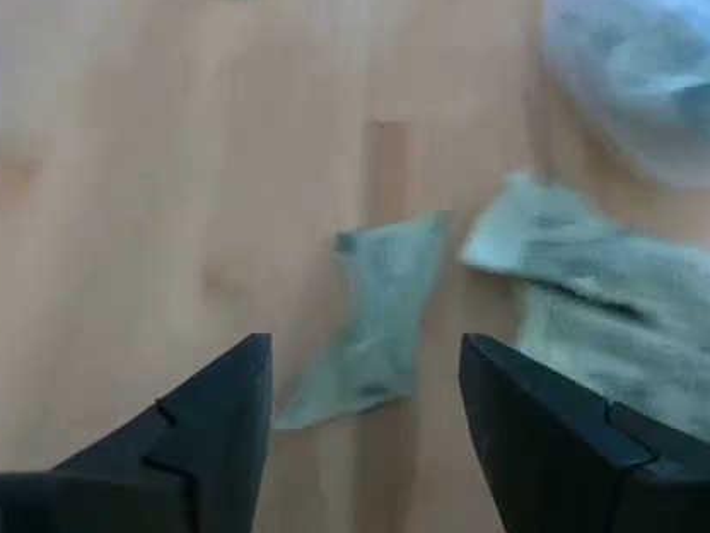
The nearer to the camera, of pixel (567, 450) and the crumpled sachet at (372, 325), is pixel (567, 450).
distance from pixel (642, 393) to the crumpled sachet at (372, 325) is roughly 5 cm
Along the camera's viewing axis, pixel (2, 318) is 13 cm out.
The distance of pixel (89, 21) from pixel (350, 518) is about 16 cm.
In camera coordinates, pixel (350, 518) has a depth of 11 cm.
The vector from pixel (2, 318) to pixel (567, 450) has a length of 13 cm.
In this image, the depth of pixel (485, 164) is roughly 14 cm.
Pixel (500, 496) and pixel (485, 164) sit about 8 cm from each other.
